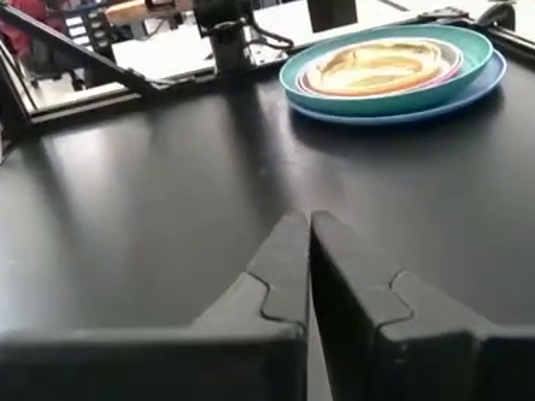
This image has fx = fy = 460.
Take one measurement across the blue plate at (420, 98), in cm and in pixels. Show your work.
Physical span: about 23.4 cm
Edges: (282, 83), (487, 60)
Apparent span = sqrt((487 - 282)^2 + (83 - 60)^2) = 206 px
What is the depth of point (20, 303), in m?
0.364
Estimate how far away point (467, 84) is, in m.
0.484
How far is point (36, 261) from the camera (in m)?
0.413
